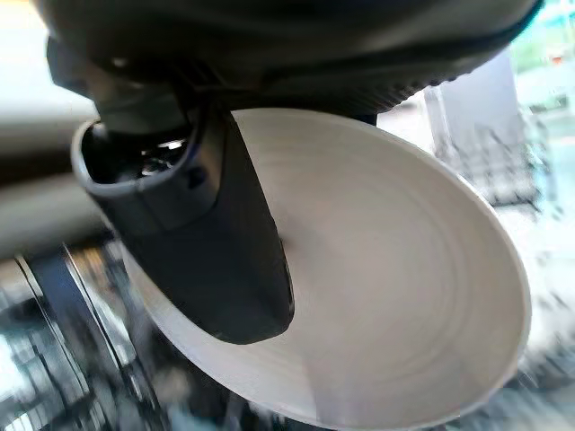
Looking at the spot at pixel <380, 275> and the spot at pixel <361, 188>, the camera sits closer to the spot at pixel <361, 188>.
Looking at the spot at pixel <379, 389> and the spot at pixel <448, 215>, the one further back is the spot at pixel <379, 389>.
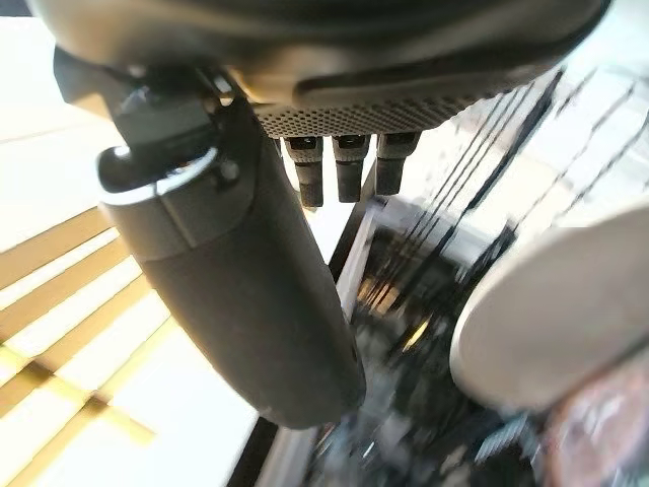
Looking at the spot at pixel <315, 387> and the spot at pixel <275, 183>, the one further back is the spot at pixel <315, 387>.
